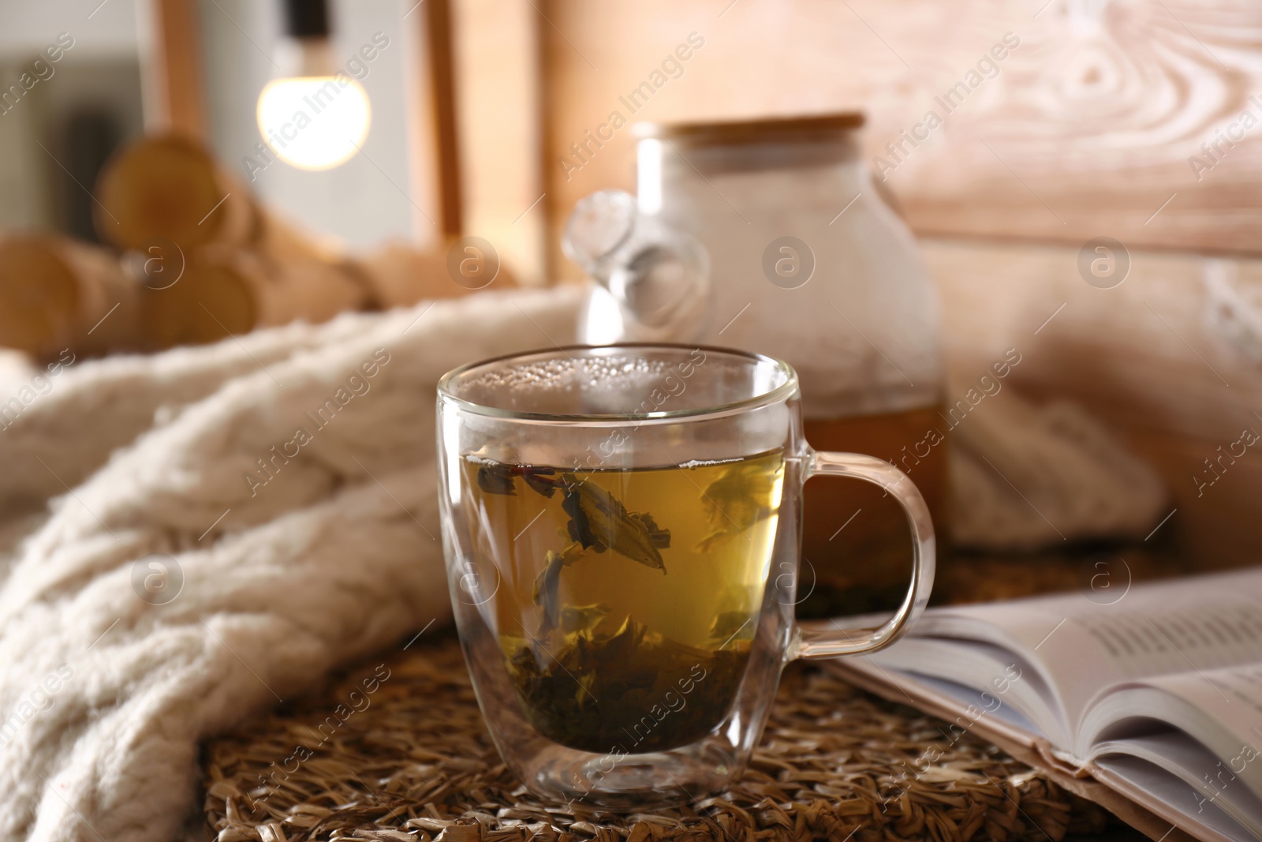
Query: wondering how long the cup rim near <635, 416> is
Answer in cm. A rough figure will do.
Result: 9 cm.
